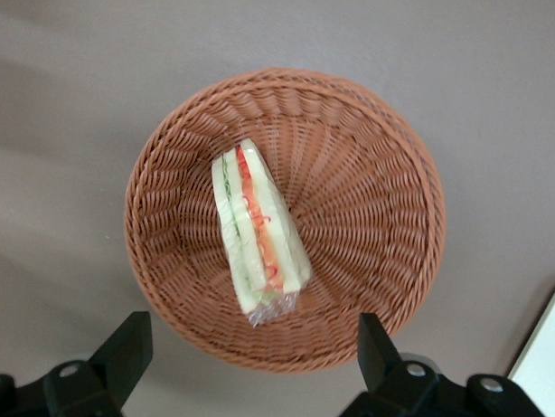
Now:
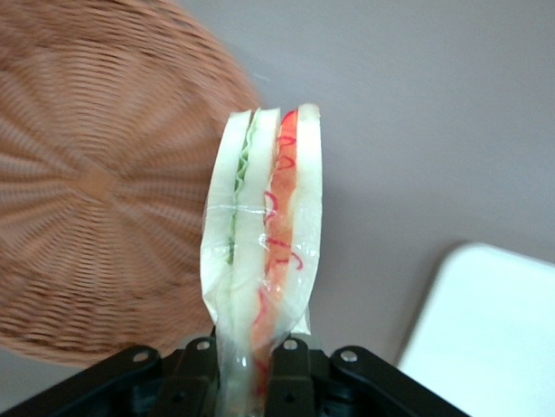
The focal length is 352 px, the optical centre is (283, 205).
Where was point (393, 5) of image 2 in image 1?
[536, 83]
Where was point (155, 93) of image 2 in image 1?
[335, 156]
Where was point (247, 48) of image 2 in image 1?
[409, 118]
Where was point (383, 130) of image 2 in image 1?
[516, 184]
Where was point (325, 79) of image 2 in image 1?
[472, 142]
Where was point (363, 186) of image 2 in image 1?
[494, 229]
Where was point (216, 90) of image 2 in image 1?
[397, 160]
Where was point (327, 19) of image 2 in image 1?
[478, 94]
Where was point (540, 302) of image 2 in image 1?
out of view
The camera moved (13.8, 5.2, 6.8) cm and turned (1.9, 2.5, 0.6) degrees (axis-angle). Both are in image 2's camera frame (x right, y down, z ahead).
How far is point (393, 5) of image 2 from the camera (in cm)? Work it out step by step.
In image 1: (536, 83)
Lens distortion: small
With the camera's turn undone = (536, 83) rotated by (-1.9, -2.5, -0.6) degrees = (510, 97)
Shift in x = 510 - 393 = 117 px
Pixels from centre = 510 - 283 = 227 px
Depth = (focal length × move right - pixels from centre × move ahead) / shift = (352 × 13.8 - 227 × 6.8) / 117 = (4857.6 - 1543.6) / 117 = 3314 / 117 = 28.3 cm
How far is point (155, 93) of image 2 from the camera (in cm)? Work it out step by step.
In image 1: (335, 156)
Lens distortion: small
With the camera's turn undone = (335, 156) rotated by (-1.9, -2.5, -0.6) degrees = (319, 168)
Shift in x = 319 - 155 = 164 px
Pixels from centre = 319 - 283 = 36 px
Depth = (focal length × move right - pixels from centre × move ahead) / shift = (352 × 13.8 - 36 × 6.8) / 164 = (4857.6 - 244.8) / 164 = 4612.8 / 164 = 28.1 cm
